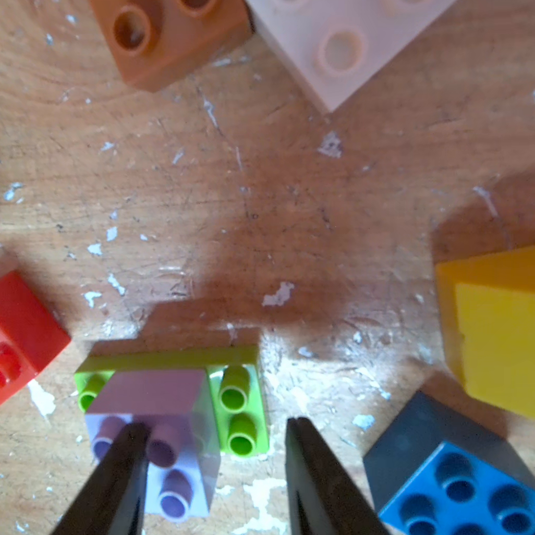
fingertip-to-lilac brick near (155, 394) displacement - 1.8 cm to the left; 0.6 cm up; 0.8 cm forward
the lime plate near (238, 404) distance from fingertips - 1.3 cm
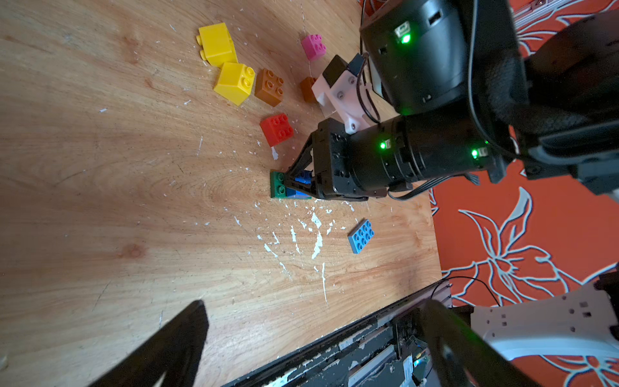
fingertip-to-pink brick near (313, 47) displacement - 0.2 cm to the right; 12.1 cm up; 36.7 cm forward
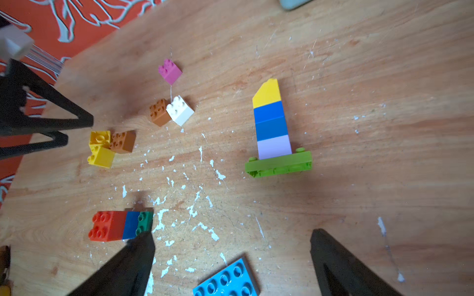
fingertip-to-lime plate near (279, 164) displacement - 4.5 cm to the right; 0.0 cm up; 7.3 cm forward
